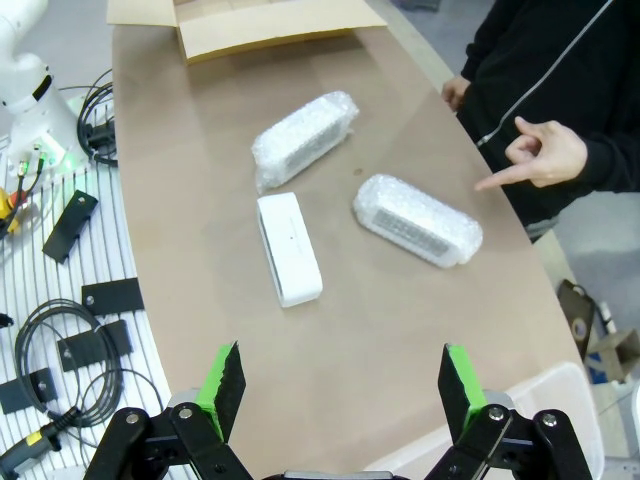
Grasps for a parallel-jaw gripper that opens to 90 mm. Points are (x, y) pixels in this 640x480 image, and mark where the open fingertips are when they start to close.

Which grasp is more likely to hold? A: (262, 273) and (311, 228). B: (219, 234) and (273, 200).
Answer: A

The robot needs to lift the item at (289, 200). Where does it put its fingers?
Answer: [[261, 257], [314, 244]]

